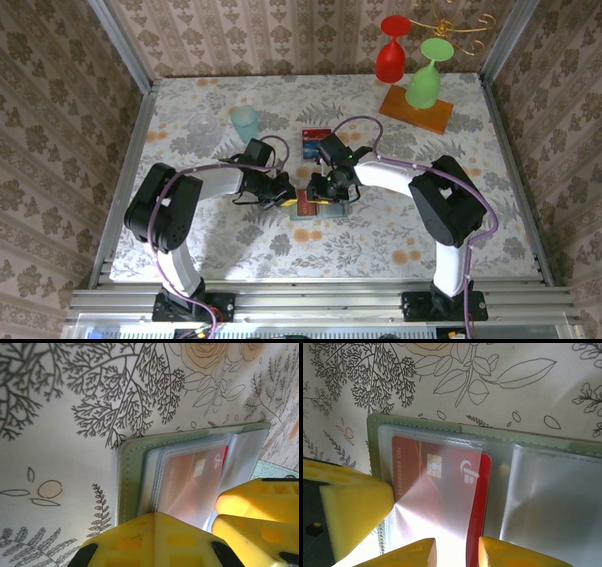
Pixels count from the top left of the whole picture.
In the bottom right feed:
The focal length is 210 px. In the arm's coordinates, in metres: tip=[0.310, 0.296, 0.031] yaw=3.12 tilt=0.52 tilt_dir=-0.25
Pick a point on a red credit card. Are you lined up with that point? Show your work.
Red credit card: pixel (423, 475)
Going straight down, the gripper lands at: (466, 536)
Offset right in the picture ≈ -0.023 m
Offset up in the picture ≈ 0.029 m
Picture right, in the arm's axes = (cos(yaw), sin(yaw)) = (cos(3.12), sin(3.12)) = (-1.000, 0.022)
Picture up, in the arm's axes = (-sin(yaw), cos(yaw)) = (-0.022, -1.000)
Move = offset right × picture right + offset up × picture up = -0.023 × (-1.000, 0.022) + 0.029 × (-0.022, -1.000) = (0.022, -0.030) m
Goal = tip + move = (0.310, 0.296) + (0.022, -0.030) = (0.332, 0.266) m
Length of the move = √(0.022² + (-0.030)²) = 0.037 m
Lined up (within 0.02 m)? 0.037 ≥ 0.02, so no
